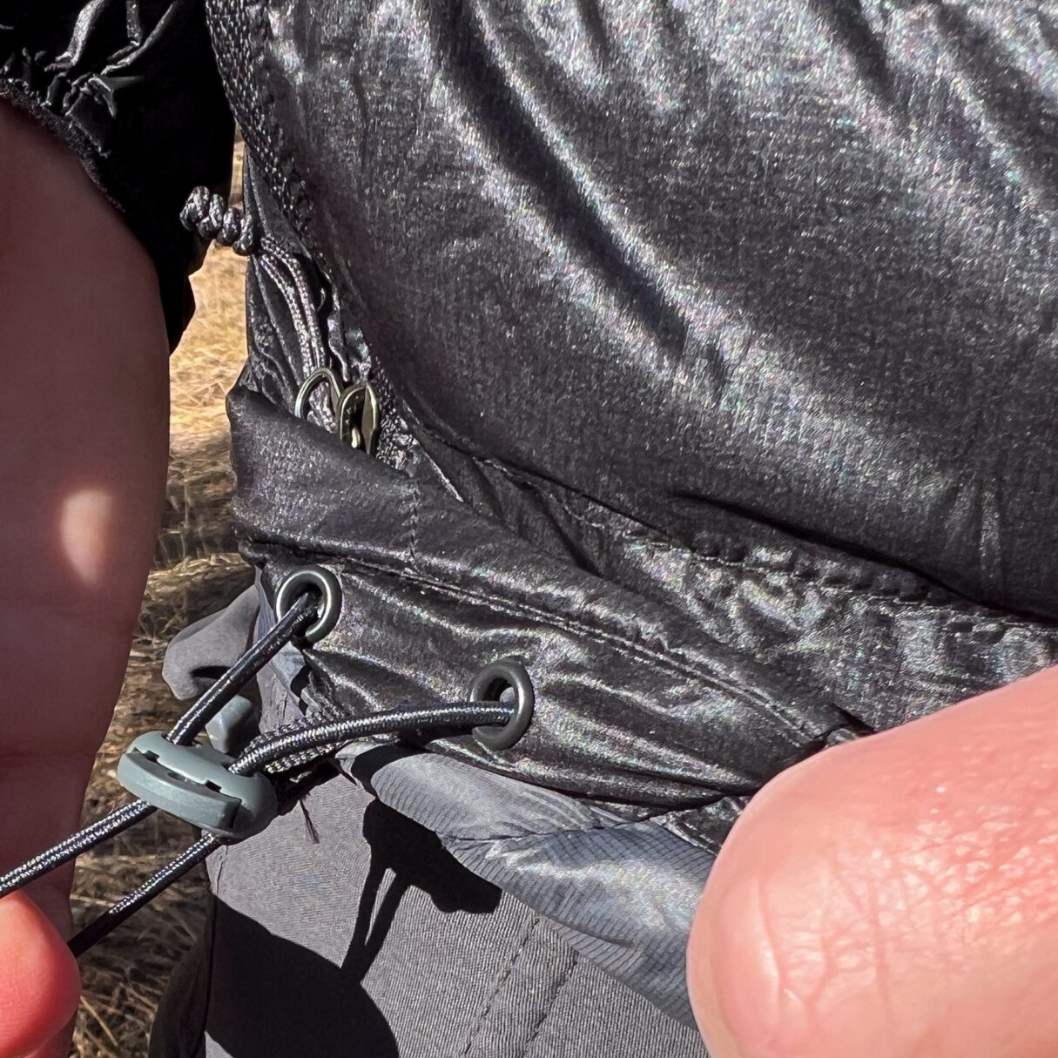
Query: The gray cord lock — how wide is it in reality?
Result: The breadth of the gray cord lock is about 0.009 meters.
Query: What is the maximum extent of the gray cord lock?
Result: The true length of the gray cord lock, not its pixel size, is 0.020 meters.
Query: Compute the depth of the gray cord lock in camera coordinates.
Result: From the viewpoint of this photo, the gray cord lock is 0.235 meters away.
